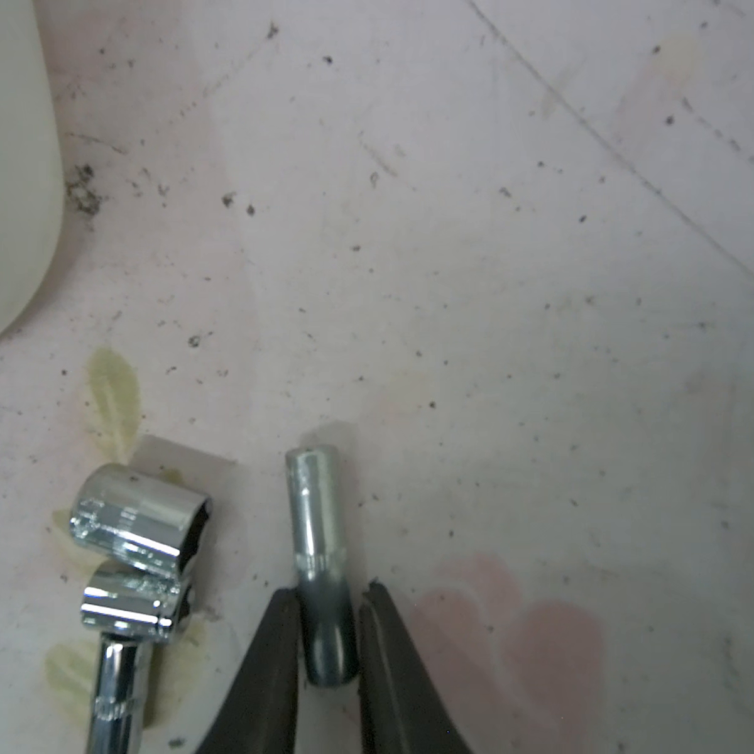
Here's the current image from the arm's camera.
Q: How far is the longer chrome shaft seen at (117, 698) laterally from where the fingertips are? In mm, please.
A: Left: 46 millimeters
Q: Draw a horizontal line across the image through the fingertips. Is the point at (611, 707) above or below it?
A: Below
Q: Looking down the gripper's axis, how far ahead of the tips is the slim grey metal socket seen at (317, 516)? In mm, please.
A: Around 7 millimeters
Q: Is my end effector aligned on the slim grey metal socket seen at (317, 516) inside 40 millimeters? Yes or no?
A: Yes
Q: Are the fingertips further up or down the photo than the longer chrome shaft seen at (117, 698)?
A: Up
